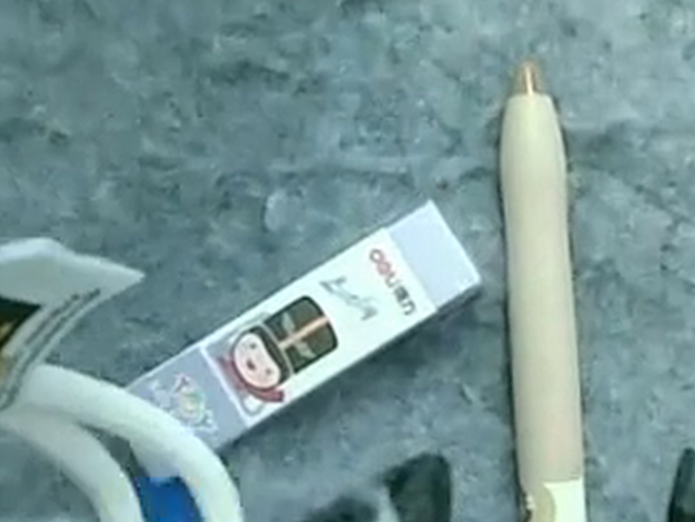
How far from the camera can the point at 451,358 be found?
0.187m

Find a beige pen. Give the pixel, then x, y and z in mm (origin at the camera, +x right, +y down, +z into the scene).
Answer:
(543,305), at (31, 7, 177)

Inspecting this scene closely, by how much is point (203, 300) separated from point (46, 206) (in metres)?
0.030

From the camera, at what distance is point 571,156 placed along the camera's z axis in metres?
0.185

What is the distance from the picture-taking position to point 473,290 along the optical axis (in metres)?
0.180

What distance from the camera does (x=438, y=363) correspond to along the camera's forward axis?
0.187 metres

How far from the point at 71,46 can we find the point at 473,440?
0.094m

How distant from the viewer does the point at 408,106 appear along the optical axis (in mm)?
190

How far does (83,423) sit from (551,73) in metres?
0.091

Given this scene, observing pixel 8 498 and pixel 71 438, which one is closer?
pixel 71 438

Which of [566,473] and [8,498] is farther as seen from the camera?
[8,498]

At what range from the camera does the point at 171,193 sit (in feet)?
0.642

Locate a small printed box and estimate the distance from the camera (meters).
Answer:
(303, 338), 0.175 meters

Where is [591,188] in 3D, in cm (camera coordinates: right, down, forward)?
(4.0, -1.2, 18.5)

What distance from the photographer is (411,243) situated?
0.570 ft

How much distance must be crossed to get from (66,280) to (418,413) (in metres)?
0.073

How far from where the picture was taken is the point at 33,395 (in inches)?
6.16

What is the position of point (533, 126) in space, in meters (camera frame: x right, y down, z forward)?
(0.030, -0.022, 0.180)
